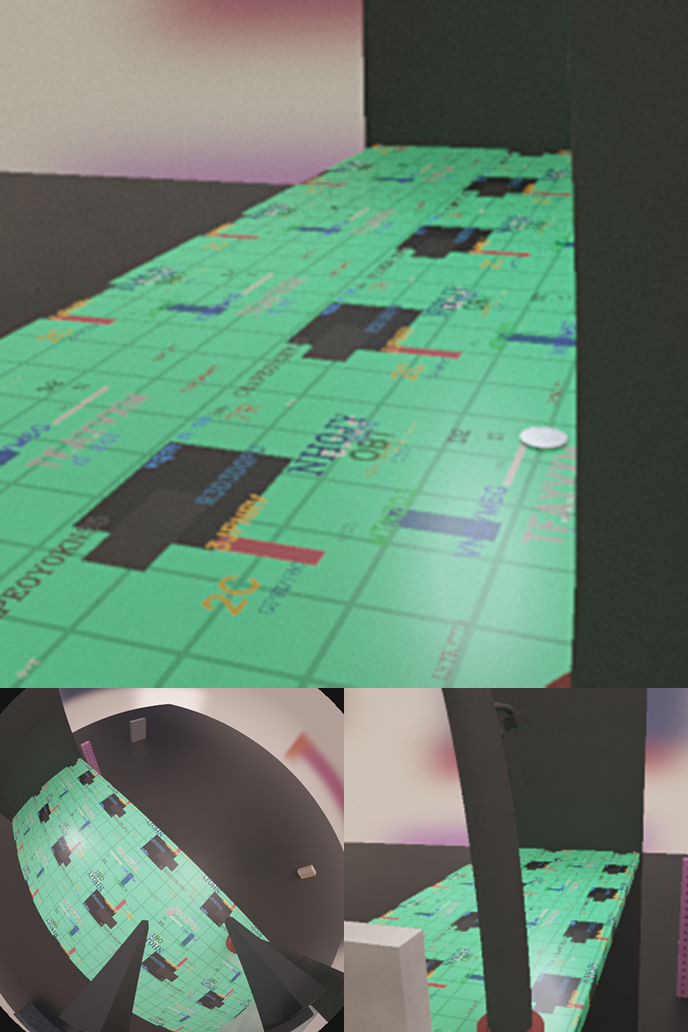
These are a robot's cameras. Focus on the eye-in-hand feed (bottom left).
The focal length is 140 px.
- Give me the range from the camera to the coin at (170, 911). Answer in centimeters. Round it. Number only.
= 38
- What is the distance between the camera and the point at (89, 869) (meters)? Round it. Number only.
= 0.38
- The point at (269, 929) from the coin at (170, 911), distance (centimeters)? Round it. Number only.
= 152
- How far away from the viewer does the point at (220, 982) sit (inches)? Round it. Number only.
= 13
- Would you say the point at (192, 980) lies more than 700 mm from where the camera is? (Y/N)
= N.
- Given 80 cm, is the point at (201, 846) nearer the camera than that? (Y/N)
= N.
